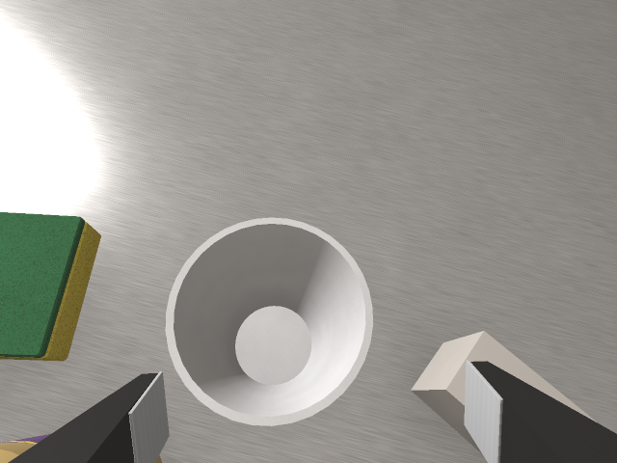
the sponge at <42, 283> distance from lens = 0.222 m
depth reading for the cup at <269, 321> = 0.251 m
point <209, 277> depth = 0.169 m
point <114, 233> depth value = 0.271 m
